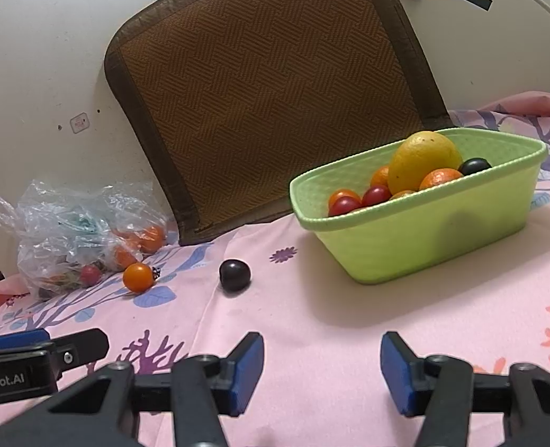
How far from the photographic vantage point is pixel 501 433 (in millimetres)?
110

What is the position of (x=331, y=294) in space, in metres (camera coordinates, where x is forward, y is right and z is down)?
(0.247, 0.035, 0.045)

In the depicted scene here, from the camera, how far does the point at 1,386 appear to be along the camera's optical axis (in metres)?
0.14

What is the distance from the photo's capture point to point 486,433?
113mm

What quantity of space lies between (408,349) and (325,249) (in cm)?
20.8

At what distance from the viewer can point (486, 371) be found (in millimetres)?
139

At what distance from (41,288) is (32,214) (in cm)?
11.3

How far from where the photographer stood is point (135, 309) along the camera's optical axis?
34.6cm

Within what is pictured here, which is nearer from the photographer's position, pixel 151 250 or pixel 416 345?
pixel 416 345

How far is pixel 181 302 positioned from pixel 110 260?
0.22m

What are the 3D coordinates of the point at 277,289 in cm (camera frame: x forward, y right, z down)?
(28.1, 0.2, 4.7)

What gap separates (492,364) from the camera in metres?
0.14

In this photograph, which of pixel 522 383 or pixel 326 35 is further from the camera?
pixel 326 35

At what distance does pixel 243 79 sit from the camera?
47.2cm

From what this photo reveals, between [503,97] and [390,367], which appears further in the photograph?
[503,97]

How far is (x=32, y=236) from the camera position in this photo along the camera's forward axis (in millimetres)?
503

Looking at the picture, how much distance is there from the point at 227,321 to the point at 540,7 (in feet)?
1.85

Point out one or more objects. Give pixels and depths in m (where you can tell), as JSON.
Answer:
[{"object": "orange tomato", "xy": [140, 277], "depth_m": 0.379}, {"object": "green basket", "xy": [435, 236], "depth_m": 0.216}, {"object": "dark plum", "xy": [234, 274], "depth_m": 0.297}, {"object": "clear plastic bag", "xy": [75, 236]}]
